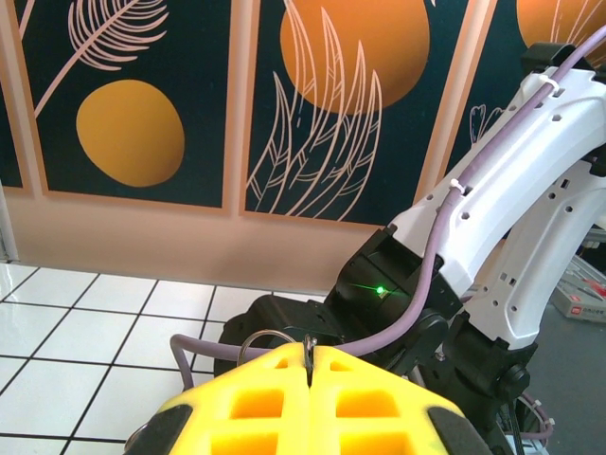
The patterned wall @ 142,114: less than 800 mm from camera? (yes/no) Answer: Yes
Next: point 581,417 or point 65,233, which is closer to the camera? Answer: Point 581,417
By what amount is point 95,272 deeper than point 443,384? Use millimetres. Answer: 165 mm
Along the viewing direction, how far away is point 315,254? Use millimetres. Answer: 738 mm
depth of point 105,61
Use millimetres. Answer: 576 mm
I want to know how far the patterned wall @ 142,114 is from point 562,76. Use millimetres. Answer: 573 mm
